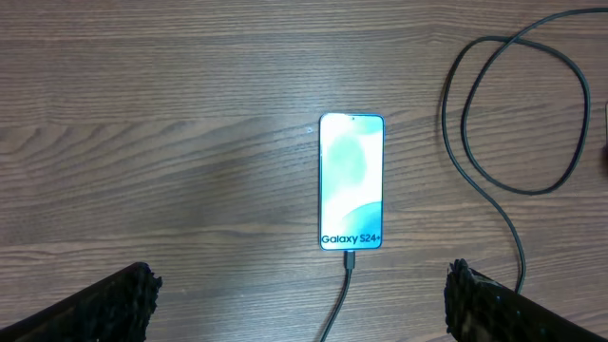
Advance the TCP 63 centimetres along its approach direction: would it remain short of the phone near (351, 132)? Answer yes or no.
no
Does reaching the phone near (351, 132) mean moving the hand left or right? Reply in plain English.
The phone near (351, 132)? right.
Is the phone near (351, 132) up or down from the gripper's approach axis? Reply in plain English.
Go down.
